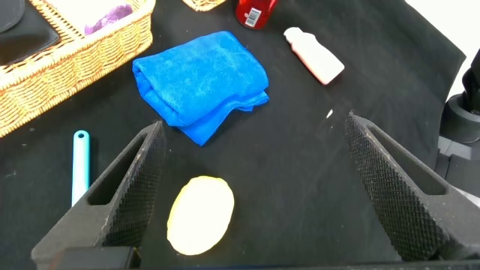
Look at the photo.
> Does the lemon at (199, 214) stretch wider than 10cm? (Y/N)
N
